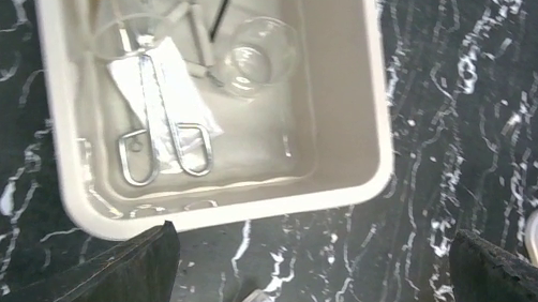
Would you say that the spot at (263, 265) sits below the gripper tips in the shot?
yes
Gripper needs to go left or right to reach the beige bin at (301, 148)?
left
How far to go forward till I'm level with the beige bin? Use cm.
around 22.1cm
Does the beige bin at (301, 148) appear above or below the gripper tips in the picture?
above
